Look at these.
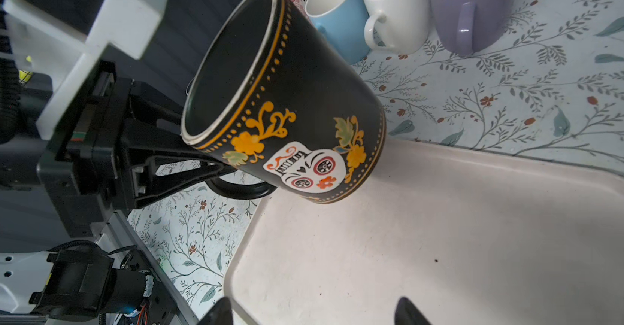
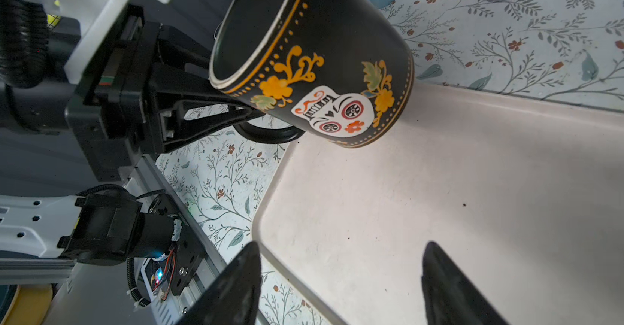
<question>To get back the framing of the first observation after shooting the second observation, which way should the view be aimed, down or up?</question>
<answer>up</answer>
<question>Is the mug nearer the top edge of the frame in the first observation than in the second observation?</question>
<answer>no</answer>
